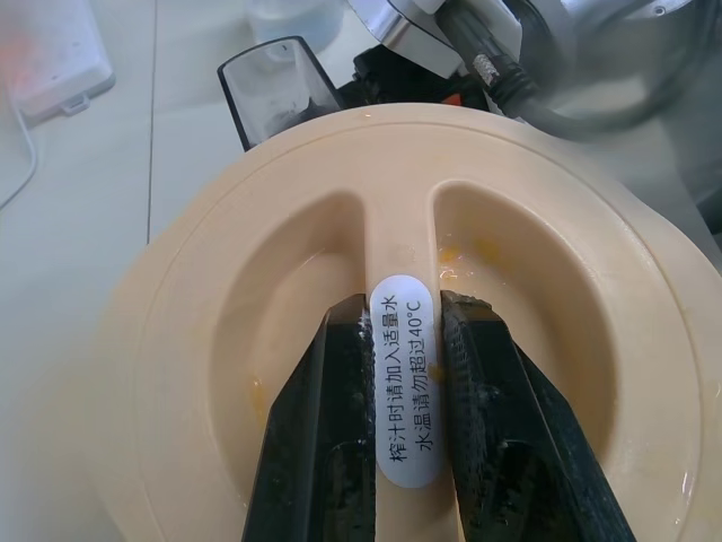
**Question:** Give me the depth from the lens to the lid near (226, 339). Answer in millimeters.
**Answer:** about 106 millimeters

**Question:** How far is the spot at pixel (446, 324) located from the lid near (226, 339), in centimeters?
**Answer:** about 5.3 centimeters

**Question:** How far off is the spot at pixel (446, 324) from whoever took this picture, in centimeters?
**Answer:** about 8.6 centimeters

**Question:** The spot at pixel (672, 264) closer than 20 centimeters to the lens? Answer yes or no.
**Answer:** yes

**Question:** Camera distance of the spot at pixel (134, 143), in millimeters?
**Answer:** about 361 millimeters

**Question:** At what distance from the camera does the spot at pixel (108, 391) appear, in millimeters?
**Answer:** about 99 millimeters

